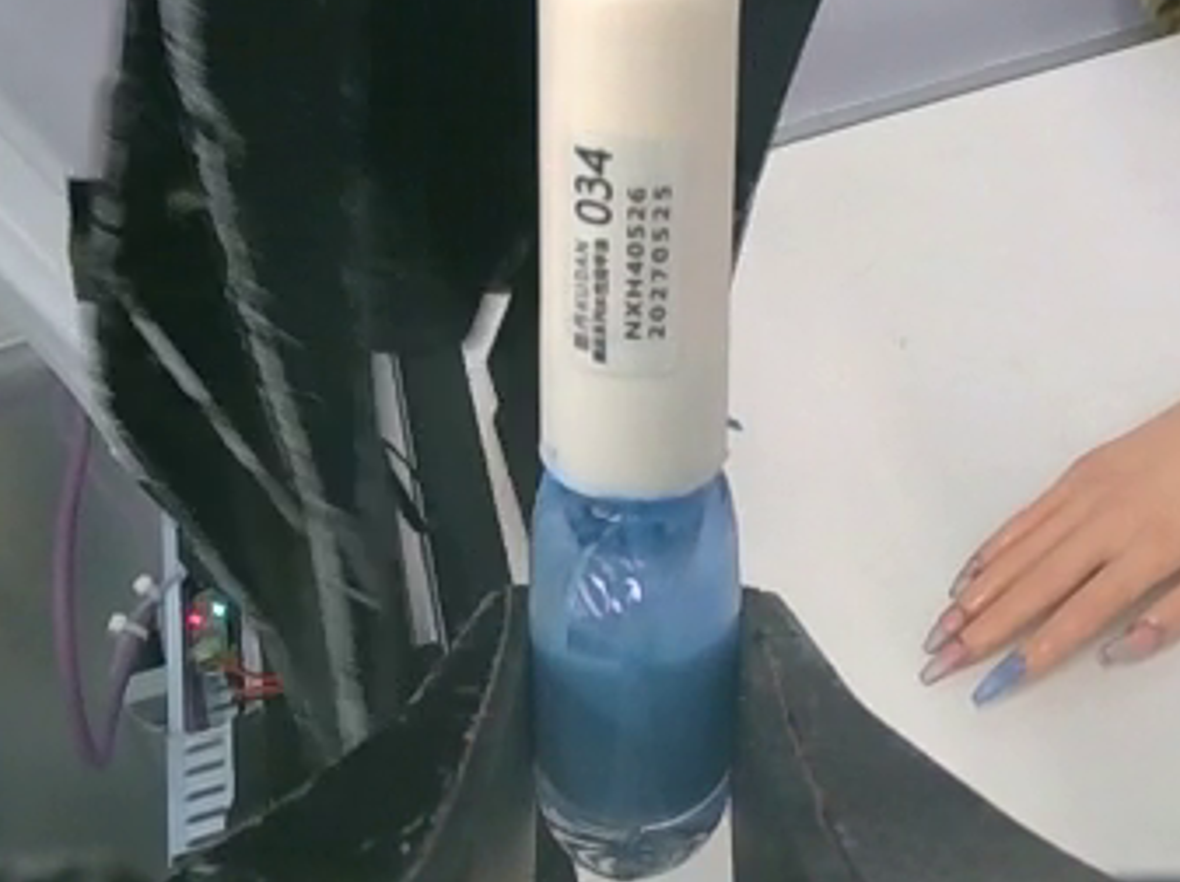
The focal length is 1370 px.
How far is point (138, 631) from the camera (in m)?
0.65
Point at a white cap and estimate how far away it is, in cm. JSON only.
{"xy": [635, 1], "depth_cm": 9.9}
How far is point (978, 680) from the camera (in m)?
0.57
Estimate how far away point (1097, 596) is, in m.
0.56
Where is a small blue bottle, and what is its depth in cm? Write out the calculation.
Position in the image: (635, 544)
Endpoints: (544, 404), (726, 404)
Span in pixels = 726 − 544 = 182 px
True span ≈ 1.6 cm
Distance = focal length × true span ÷ span in pixels = 1370 × 1.6 ÷ 182 = 12.0 cm
